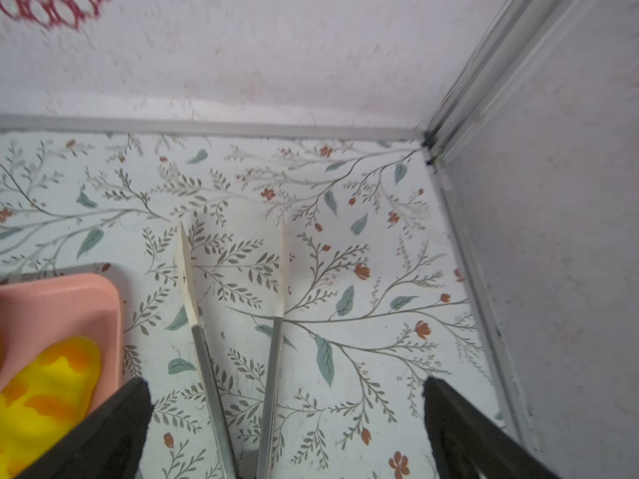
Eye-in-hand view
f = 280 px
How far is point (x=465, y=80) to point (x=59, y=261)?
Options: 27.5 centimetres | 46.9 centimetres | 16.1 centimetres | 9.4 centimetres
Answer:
46.9 centimetres
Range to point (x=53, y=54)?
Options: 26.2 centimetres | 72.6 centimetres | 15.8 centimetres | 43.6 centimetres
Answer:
26.2 centimetres
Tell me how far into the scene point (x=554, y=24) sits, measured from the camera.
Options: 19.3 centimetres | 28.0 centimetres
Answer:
28.0 centimetres
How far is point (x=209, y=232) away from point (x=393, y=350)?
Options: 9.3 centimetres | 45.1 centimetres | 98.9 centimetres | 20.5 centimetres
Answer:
20.5 centimetres
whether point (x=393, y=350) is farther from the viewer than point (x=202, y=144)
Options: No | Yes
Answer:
No
